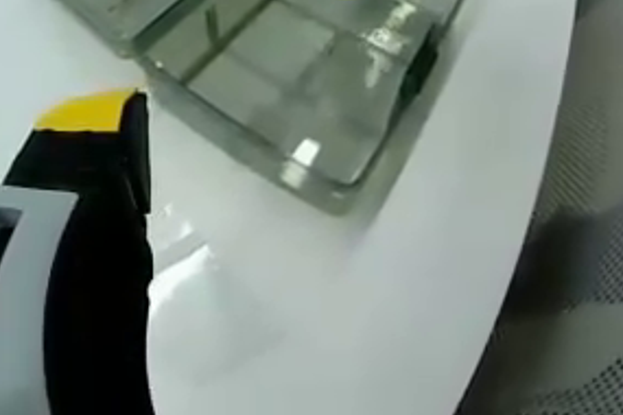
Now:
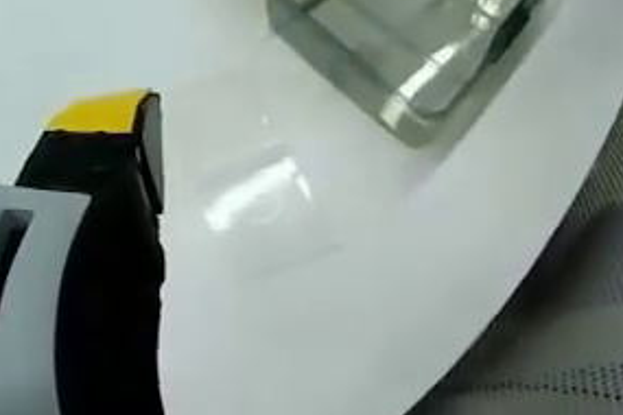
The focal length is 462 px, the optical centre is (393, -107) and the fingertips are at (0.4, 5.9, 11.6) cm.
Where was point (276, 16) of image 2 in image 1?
[158, 90]
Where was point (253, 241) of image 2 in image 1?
[186, 340]
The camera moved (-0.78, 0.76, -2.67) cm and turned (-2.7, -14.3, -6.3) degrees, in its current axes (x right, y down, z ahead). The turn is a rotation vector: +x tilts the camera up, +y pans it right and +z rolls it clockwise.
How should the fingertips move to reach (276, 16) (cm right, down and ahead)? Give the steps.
In image 1: (158, 90)
Lens distortion: too large to triangulate
Depth by eye: about 23.5 cm
Right of the camera: about -6.2 cm
Down from the camera: about 6.6 cm
Offset = (right, down, depth) - fingertips = (-6.2, 6.6, 23.5) - (0.4, 5.9, 11.6) = (-6.6, 0.7, 11.9) cm
Would the fingertips close on that exact spot? no
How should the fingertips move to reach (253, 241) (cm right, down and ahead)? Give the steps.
In image 1: (186, 340)
Lens distortion: too large to triangulate
Depth by eye: about 15.5 cm
Right of the camera: about -6.2 cm
Down from the camera: about 15.6 cm
Offset = (right, down, depth) - fingertips = (-6.2, 15.6, 15.5) - (0.4, 5.9, 11.6) = (-6.6, 9.7, 3.9) cm
Would the fingertips close on that exact spot? no
